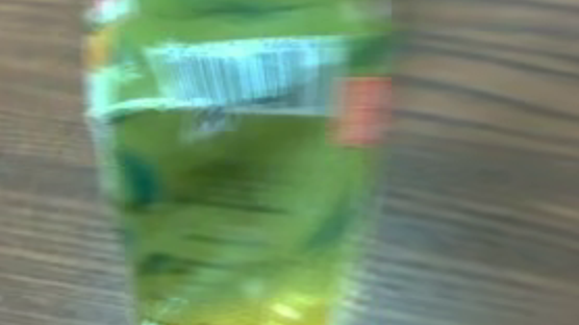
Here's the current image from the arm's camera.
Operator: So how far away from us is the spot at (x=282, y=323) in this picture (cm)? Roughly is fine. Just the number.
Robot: 16
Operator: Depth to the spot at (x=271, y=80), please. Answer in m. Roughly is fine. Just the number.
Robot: 0.14
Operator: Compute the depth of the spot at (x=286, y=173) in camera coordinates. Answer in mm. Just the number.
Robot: 147
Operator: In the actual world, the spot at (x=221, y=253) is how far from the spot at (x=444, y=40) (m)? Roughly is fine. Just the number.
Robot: 0.08
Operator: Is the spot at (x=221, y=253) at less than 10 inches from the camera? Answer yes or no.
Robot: Yes.
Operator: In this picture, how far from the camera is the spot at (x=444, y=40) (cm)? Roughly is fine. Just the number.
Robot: 18
